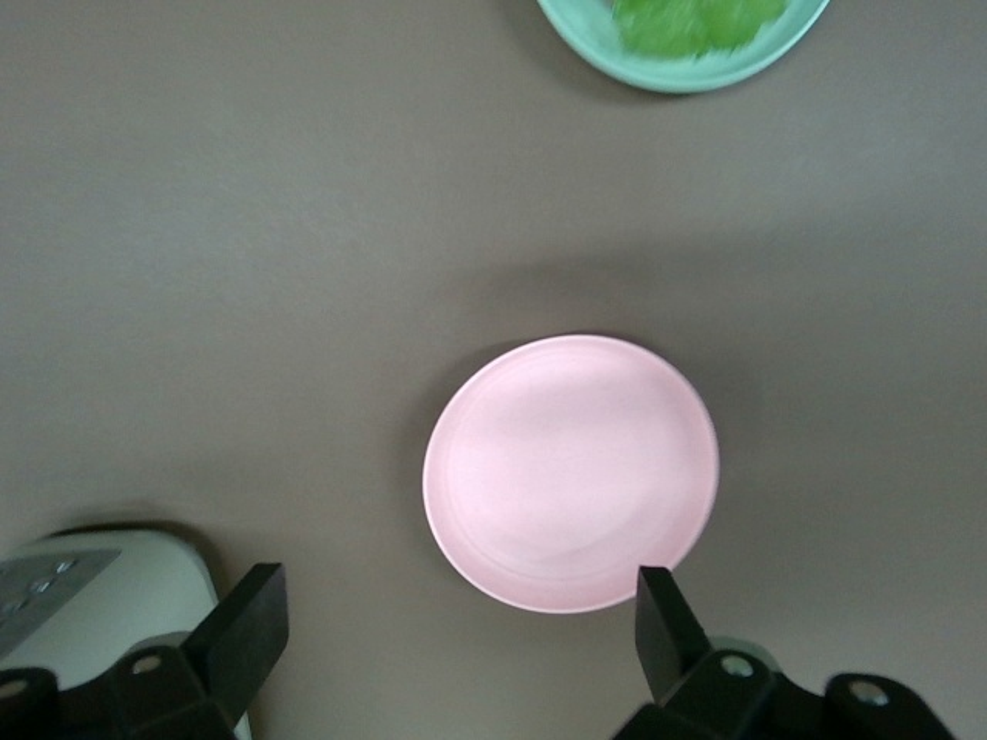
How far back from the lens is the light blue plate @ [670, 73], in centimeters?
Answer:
The light blue plate @ [670, 73] sits 36.5 centimeters from the camera.
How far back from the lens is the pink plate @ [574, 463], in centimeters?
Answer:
The pink plate @ [574, 463] sits 42.1 centimeters from the camera.
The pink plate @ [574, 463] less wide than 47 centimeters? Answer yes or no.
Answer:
Yes.
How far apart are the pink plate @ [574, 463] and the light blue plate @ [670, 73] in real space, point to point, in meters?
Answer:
The direct distance between the pink plate @ [574, 463] and the light blue plate @ [670, 73] works out to 0.259 meters.
